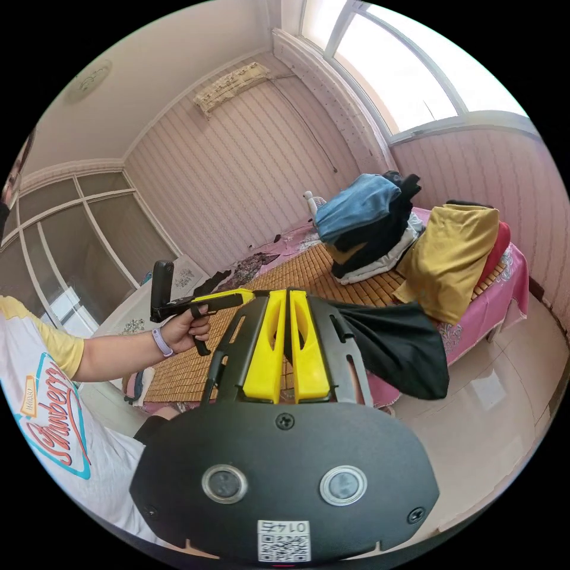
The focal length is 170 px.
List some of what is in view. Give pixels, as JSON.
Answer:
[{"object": "black shirt", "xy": [398, 350]}]

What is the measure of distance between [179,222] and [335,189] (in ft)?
6.47

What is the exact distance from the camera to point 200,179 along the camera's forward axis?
1570 mm

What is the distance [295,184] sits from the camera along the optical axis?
165.7 centimetres

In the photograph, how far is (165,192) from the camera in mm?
1590

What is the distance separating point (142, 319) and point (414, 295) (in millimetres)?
1766

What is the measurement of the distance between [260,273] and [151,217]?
193.3cm

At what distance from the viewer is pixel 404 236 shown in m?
0.40

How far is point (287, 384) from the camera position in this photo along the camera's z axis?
356mm

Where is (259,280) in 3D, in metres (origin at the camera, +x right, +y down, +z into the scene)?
(-0.156, -0.065, 1.009)

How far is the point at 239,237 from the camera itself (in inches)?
76.95

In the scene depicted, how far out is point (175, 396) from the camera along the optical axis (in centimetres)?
52.4

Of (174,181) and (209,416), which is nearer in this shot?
(209,416)

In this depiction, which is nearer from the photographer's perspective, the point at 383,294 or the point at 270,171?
the point at 383,294

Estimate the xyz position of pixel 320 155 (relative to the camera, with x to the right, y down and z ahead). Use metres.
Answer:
(0.392, -1.514, 1.476)

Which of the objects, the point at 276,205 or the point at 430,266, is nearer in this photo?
the point at 430,266

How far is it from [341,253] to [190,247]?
7.033 ft

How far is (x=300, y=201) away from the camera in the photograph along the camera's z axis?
1.76 meters
